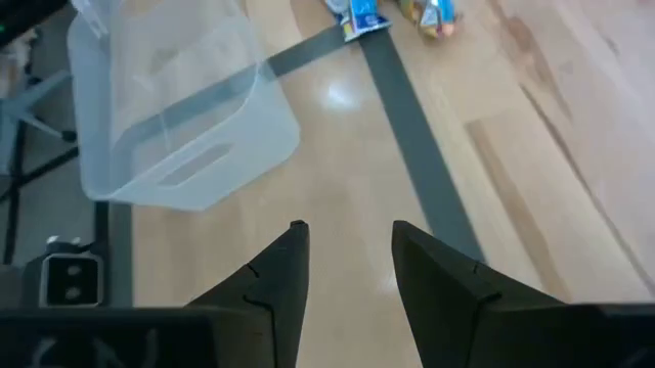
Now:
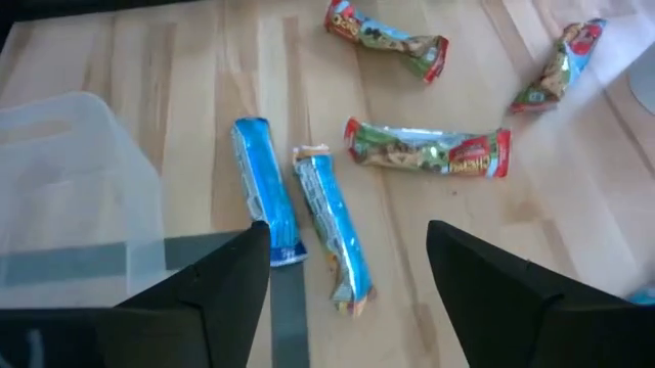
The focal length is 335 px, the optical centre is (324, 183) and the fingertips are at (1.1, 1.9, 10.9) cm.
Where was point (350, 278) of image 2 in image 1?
[432, 1]
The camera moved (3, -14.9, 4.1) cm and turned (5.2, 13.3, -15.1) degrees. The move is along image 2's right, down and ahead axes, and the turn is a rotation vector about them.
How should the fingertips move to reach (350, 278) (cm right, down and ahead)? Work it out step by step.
Match in image 1: (432, 1)
Lens distortion: small
Without the rotation = (432, 1) rotated by (-5.2, -13.3, 15.1) degrees = (384, 68)
Disparity in y = 68 - 278 = -210 px
Pixels from centre = 68 - 183 = -115 px
Depth = (focal length × move down - pixels from centre × move ahead) / disparity = (335 × (-14.9) - (-115) × 4.1) / (-210) = (-4991.5 - (-471.5)) / (-210) = -4520 / (-210) = 21.5 cm
Right of the camera = (x - centre x) × depth / focal length = (350 - 324) × 21.5 / 335 = 1.7 cm
Down from the camera = (y - centre y) × depth / focal length = (278 - 183) × 21.5 / 335 = 6.1 cm
From the fingertips = (right, down, depth) - fingertips = (1.7, 6.1, 21.5) - (1.1, 1.9, 10.9) = (0.6, 4.2, 10.6) cm
Between the fingers? no
